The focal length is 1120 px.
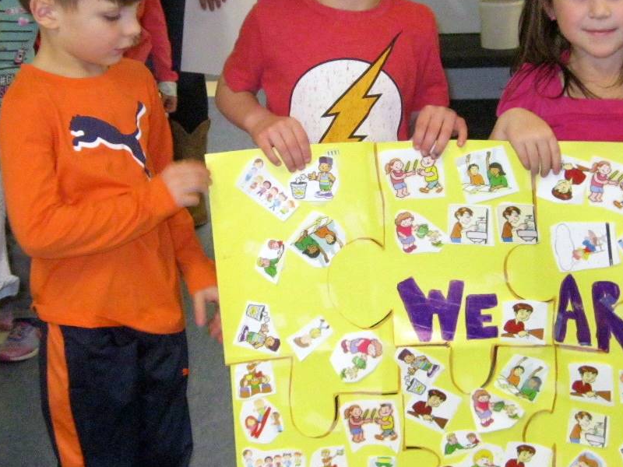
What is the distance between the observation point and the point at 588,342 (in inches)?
61.5

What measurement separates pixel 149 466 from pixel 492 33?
8.73 feet

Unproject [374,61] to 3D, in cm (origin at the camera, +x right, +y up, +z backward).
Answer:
(10, 26, -171)

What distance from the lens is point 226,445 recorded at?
2422 mm

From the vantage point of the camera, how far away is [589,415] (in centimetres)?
159

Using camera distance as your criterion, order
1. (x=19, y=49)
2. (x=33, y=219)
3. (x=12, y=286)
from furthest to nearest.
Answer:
(x=19, y=49)
(x=12, y=286)
(x=33, y=219)

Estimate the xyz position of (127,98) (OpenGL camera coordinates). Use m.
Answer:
(-0.27, 0.20, -1.63)

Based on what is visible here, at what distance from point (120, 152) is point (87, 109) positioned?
76 mm

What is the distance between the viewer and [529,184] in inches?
60.4

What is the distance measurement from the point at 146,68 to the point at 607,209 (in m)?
0.72

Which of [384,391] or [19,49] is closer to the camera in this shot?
[384,391]

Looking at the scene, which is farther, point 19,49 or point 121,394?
point 19,49

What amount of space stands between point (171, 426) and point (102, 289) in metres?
0.27

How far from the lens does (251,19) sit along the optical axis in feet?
5.83

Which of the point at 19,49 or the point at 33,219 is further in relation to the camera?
the point at 19,49

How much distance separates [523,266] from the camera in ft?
5.10

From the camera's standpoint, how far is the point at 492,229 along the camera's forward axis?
1550 millimetres

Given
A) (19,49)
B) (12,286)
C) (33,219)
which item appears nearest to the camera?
(33,219)

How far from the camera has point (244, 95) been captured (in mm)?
1775

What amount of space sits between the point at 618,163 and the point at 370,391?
47cm

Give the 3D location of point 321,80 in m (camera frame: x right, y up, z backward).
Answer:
(0.01, 0.23, -1.71)

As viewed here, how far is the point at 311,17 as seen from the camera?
1723 millimetres

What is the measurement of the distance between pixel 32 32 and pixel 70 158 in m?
0.96
